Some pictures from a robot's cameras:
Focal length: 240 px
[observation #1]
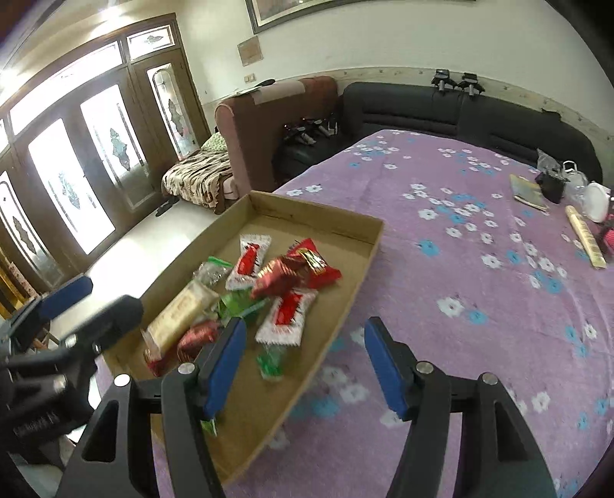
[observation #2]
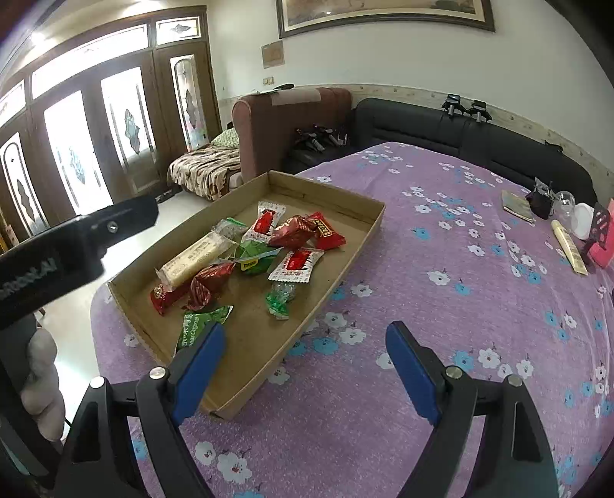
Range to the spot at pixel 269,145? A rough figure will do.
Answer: 126 cm.
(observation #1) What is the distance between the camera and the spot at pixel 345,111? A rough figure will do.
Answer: 137 cm.
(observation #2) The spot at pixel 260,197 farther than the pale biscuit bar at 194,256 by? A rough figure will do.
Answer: 14 cm.
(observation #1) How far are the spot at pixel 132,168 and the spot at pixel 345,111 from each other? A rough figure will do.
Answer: 245 cm.
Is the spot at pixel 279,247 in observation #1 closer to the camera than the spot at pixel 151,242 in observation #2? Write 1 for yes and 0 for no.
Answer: 1
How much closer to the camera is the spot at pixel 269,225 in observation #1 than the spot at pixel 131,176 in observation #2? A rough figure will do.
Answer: 182 cm.
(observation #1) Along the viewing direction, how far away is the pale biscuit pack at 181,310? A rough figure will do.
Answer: 21 cm.
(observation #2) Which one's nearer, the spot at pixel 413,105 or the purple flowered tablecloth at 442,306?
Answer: The purple flowered tablecloth at 442,306.
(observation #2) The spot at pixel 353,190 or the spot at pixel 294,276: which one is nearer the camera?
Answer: The spot at pixel 294,276.
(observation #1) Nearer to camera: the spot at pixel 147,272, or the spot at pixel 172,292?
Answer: The spot at pixel 172,292.
